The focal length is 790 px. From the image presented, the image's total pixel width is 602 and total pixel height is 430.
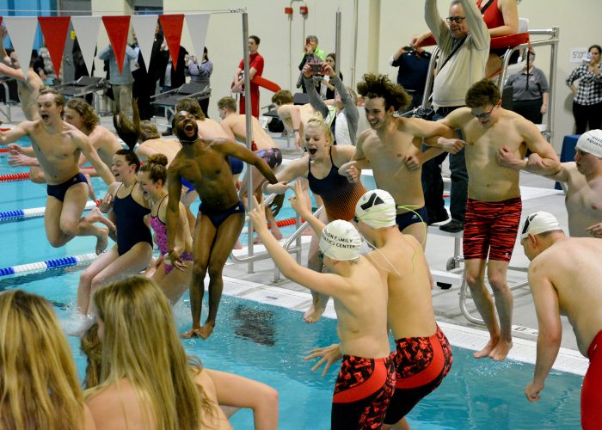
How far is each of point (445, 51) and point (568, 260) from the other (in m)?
3.24

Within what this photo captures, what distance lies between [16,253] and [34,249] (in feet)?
0.87

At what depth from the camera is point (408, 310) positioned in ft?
12.9

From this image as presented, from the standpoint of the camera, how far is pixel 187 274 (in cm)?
632

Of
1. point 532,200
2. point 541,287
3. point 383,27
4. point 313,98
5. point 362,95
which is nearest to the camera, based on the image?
point 541,287

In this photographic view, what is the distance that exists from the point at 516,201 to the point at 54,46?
4156 millimetres

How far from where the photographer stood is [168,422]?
7.97 ft

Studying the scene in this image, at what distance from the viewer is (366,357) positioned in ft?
12.0

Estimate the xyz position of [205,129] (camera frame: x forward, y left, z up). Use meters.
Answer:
(8.06, 0.98, 0.88)

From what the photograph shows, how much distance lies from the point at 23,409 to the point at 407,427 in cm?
258

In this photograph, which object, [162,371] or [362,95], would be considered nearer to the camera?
[162,371]

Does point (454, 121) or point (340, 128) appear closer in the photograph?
point (454, 121)

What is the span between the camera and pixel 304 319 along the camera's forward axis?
257 inches

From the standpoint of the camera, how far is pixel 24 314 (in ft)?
7.07

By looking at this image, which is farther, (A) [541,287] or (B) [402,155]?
(B) [402,155]

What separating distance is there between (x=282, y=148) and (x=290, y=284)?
861cm

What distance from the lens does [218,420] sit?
2.66 metres

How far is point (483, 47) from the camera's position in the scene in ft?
20.2

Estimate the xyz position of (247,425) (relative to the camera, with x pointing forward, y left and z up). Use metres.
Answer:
(4.98, 0.34, -1.33)

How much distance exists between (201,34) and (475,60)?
2191 millimetres

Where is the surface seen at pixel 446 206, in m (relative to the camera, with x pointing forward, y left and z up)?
(10.90, -2.02, 0.11)

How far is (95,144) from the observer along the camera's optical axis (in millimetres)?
7605

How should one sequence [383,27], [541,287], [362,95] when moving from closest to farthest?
[541,287] < [362,95] < [383,27]
